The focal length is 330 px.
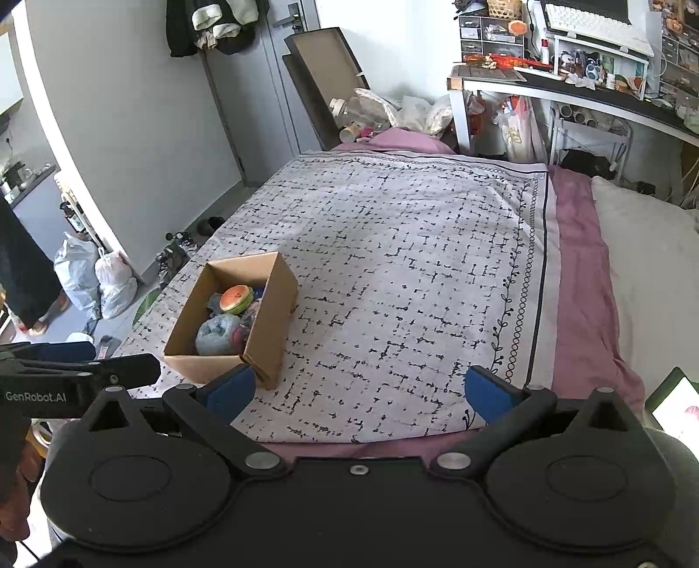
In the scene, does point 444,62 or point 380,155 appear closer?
point 380,155

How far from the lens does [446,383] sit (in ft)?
1.303

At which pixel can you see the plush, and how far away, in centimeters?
(236, 299), 49.6 centimeters

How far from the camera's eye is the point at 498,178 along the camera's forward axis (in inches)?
27.31

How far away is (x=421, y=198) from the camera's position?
0.686 meters

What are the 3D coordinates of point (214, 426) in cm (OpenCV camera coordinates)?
(-3.4, 3.2, 6.6)

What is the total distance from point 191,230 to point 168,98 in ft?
2.451

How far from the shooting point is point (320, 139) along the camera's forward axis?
1055 mm

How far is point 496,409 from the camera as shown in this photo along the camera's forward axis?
9.7 cm

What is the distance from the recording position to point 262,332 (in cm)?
42.0

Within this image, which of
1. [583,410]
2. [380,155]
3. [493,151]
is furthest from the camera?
[493,151]

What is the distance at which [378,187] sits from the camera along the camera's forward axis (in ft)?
2.483

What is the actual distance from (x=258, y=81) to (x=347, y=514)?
1797 millimetres

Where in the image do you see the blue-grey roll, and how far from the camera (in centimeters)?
(219, 334), 45.5 centimeters

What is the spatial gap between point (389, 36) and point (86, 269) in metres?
1.759

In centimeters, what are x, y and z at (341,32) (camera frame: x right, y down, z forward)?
(-7.2, -106.9, 105.3)

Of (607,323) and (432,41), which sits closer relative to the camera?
(607,323)

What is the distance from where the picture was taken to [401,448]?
34.4 centimetres

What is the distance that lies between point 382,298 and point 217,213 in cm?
157.1
